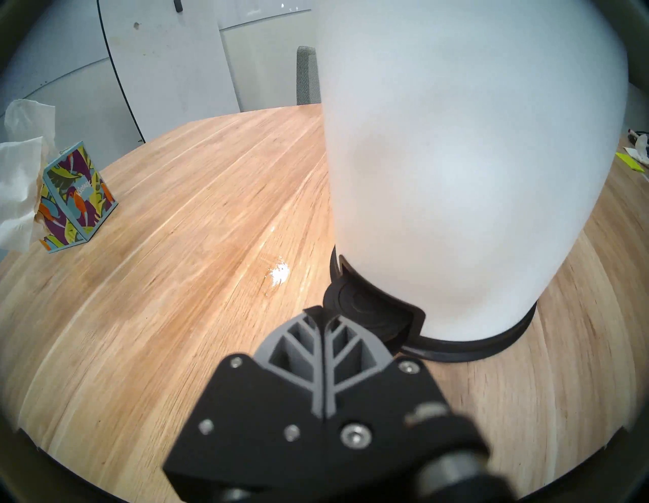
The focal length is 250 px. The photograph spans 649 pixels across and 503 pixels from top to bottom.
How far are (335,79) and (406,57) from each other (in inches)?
1.44

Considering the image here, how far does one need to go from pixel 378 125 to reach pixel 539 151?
5.6cm

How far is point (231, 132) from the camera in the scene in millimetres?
638

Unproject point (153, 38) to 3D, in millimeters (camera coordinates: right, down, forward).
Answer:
(-1244, -1540, 1437)

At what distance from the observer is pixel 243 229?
29.6 centimetres

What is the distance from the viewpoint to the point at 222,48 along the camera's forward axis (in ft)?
7.006

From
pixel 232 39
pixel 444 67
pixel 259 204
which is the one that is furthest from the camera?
pixel 232 39

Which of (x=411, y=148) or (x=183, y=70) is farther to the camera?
(x=183, y=70)

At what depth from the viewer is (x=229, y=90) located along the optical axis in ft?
7.781

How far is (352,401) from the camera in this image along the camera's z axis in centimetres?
6.1

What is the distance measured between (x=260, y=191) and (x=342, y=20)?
0.304 m

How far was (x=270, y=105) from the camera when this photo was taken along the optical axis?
2623 mm

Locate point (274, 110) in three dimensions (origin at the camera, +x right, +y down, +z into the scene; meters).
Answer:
(-0.151, -0.437, 0.766)

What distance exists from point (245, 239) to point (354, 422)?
253 millimetres

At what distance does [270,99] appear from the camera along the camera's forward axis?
2.570 metres

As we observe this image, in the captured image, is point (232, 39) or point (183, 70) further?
point (232, 39)

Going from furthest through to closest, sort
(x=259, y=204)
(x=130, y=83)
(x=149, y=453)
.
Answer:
(x=130, y=83), (x=259, y=204), (x=149, y=453)

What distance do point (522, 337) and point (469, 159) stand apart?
161 millimetres

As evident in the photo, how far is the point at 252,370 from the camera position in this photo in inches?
2.87

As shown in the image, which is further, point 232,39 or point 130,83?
point 232,39

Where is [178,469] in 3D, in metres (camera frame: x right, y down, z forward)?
(-0.029, 0.046, 0.040)

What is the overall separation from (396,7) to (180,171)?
52.2cm

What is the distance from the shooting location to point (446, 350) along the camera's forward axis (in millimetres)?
149
